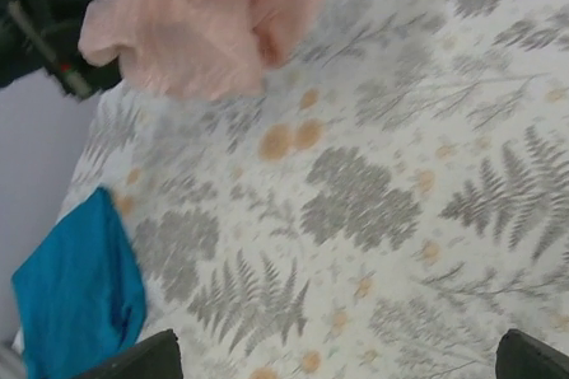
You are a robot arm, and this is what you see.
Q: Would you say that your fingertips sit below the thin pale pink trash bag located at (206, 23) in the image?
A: yes
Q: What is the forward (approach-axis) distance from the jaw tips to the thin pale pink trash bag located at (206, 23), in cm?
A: 21.8 centimeters
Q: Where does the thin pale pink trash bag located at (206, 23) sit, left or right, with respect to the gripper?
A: left
